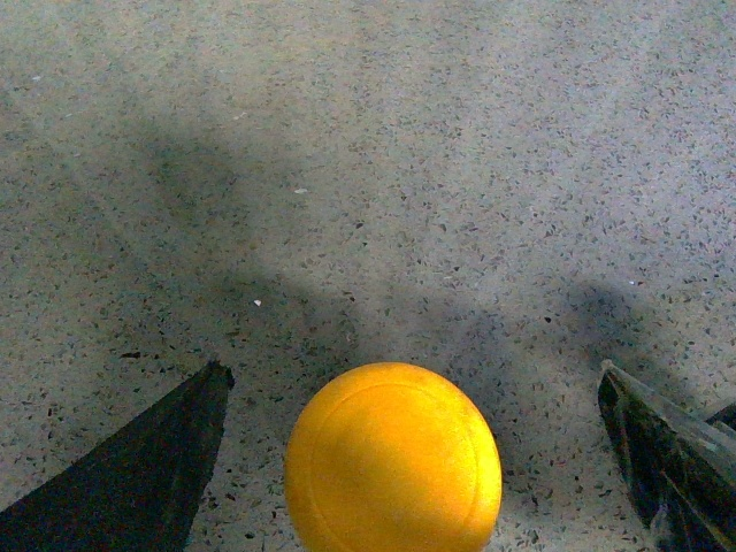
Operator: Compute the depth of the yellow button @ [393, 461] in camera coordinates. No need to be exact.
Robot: about 7 cm
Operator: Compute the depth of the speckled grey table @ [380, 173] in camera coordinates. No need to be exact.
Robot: about 20 cm
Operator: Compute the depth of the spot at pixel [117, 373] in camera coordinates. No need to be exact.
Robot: about 16 cm
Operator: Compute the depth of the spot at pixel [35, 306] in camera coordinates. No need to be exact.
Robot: about 17 cm
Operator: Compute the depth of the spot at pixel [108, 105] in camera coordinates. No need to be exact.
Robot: about 23 cm
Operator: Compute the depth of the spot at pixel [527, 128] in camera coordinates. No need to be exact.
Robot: about 22 cm
